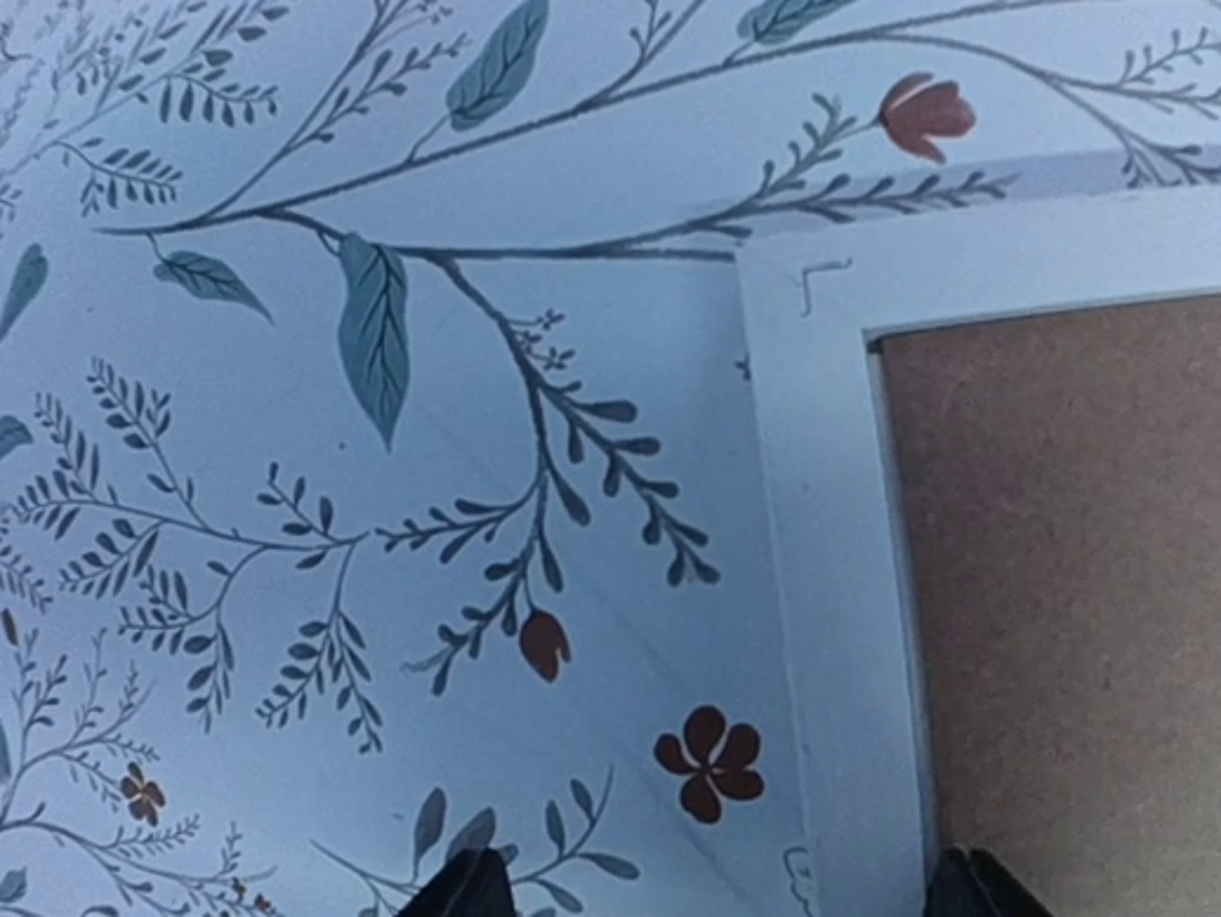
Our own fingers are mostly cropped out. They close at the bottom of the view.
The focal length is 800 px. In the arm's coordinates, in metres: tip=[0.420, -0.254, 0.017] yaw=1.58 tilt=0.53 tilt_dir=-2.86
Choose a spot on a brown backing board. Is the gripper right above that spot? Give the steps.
Brown backing board: at (1196, 515)
Spot straight below the gripper: (743, 842)
Offset right in the image: about 0.063 m
Offset up in the image: about 0.047 m
Image right, in the arm's axes = (cos(yaw), sin(yaw)) = (cos(1.58), sin(1.58)) = (-0.009, 1.000)
Image up, in the arm's axes = (-sin(yaw), cos(yaw)) = (-1.000, -0.009)
Move = offset right * image right + offset up * image up = 0.063 * (-0.009, 1.000) + 0.047 * (-1.000, -0.009) = (-0.048, 0.063) m
New position = tip + move = (0.420, -0.254) + (-0.048, 0.063) = (0.372, -0.191) m
Length of the move = sqrt((-0.048)^2 + 0.063^2) = 0.079 m
Lined up (within 0.02 m)? 0.079 >= 0.02, so no
